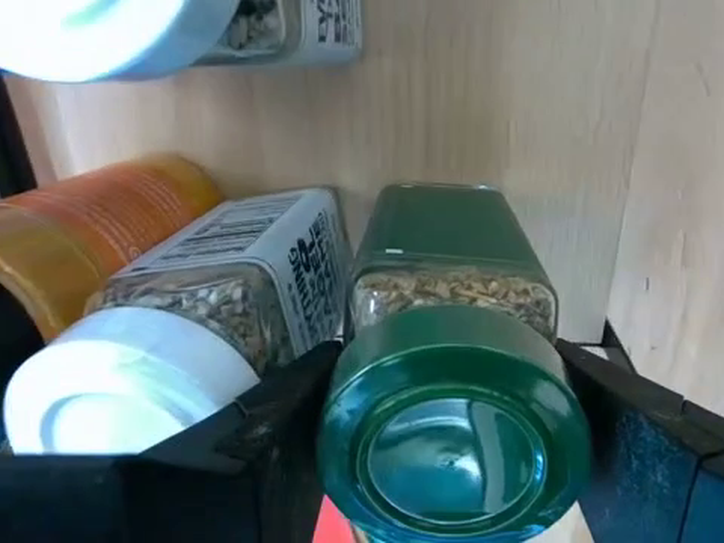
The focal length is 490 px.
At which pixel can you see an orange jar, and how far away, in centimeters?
[67, 240], 11.4 centimeters

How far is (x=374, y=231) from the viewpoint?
0.12 metres

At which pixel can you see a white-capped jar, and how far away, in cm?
(112, 408), 8.2 cm

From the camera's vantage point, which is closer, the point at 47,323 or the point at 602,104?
the point at 47,323

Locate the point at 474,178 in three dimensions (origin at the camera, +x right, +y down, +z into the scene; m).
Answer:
(0.038, -0.031, 0.163)

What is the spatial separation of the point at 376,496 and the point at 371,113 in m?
0.12

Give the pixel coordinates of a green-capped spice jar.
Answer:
[447, 294]

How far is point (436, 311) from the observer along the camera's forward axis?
7.7 centimetres

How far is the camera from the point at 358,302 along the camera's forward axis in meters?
0.09

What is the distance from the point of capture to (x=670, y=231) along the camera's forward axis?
0.20m

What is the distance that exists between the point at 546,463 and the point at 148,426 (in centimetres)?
6.4

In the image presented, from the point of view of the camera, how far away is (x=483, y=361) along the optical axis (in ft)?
0.23

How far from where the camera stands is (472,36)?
0.482 ft

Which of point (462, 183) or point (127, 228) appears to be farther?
point (462, 183)

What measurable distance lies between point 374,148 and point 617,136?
7.9 centimetres

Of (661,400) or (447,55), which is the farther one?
(447,55)

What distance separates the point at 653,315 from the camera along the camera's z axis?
0.22m

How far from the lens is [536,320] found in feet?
0.30

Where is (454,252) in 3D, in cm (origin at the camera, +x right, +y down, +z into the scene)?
(2.0, -0.4, 10.2)

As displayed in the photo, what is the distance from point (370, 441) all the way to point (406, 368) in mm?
13
